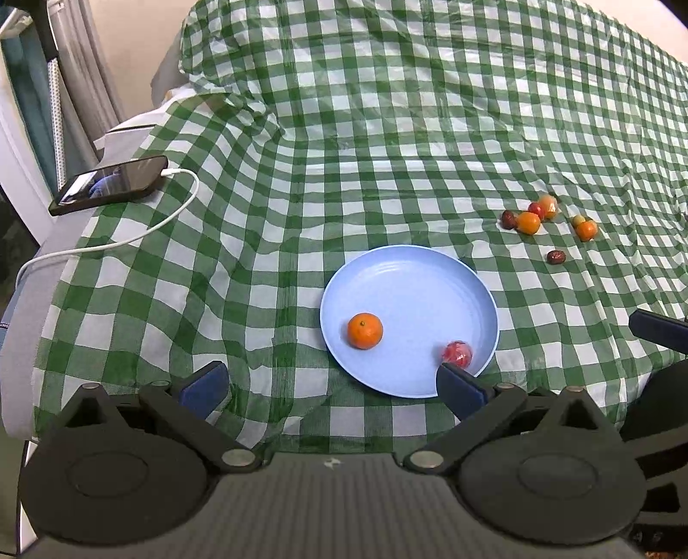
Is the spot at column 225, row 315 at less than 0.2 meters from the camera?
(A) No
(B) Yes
A

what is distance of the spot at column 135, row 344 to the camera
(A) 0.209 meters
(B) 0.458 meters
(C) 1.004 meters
A

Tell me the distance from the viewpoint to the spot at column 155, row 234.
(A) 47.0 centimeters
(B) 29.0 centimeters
B

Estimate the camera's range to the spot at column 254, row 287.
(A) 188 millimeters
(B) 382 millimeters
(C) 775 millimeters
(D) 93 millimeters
B

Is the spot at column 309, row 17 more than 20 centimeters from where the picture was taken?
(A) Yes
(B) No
A

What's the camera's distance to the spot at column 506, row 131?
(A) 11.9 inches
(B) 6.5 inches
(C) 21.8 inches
C

